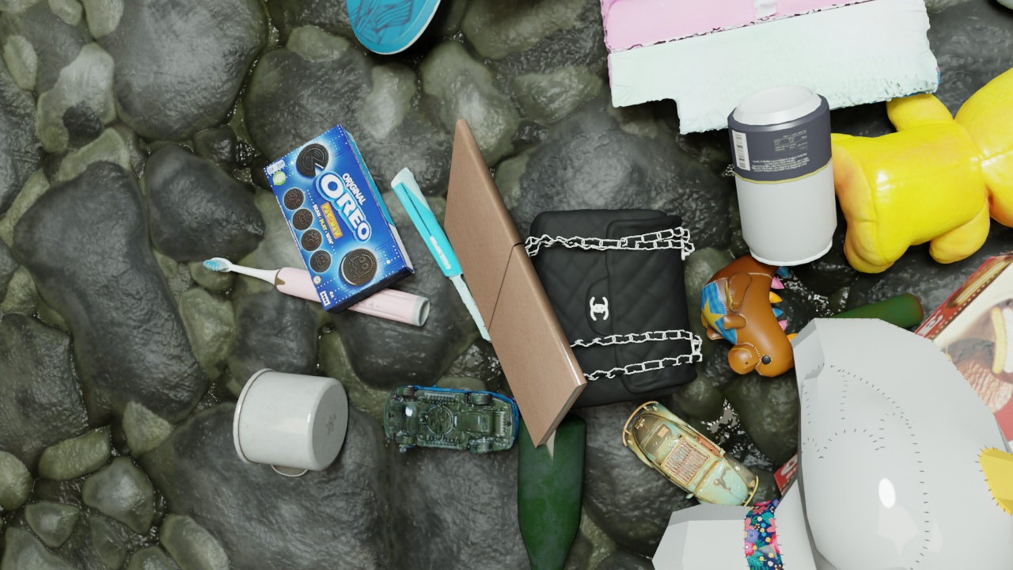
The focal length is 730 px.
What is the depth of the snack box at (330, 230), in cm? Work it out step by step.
Opposite edges: (303, 144), (373, 294)
Actual size ≈ 14.5 cm
Size in pixels = √((373 − 303)² + (294 − 144)²) = 166 px
Distance from the camera = focal length × actual size ÷ size in pixels = 730 × 14.5 ÷ 166 = 63.8 cm
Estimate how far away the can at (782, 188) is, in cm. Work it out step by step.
Opposite edges: (776, 87), (790, 265)
Actual size ≈ 12.6 cm
Size in pixels = √((790 − 776)² + (265 − 87)²) = 179 px
Distance from the camera = focal length × actual size ÷ size in pixels = 730 × 12.6 ÷ 179 = 51.4 cm
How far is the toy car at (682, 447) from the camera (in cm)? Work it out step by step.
Opposite edges: (630, 415), (748, 504)
Actual size ≈ 11.6 cm
Size in pixels = √((748 − 630)² + (504 − 415)²) = 148 px
Distance from the camera = focal length × actual size ÷ size in pixels = 730 × 11.6 ÷ 148 = 57.2 cm
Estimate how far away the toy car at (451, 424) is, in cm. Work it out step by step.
Opposite edges: (383, 418), (519, 421)
Actual size ≈ 11.6 cm
Size in pixels = √((519 − 383)² + (421 − 418)²) = 136 px
Distance from the camera = focal length × actual size ÷ size in pixels = 730 × 11.6 ÷ 136 = 62.3 cm
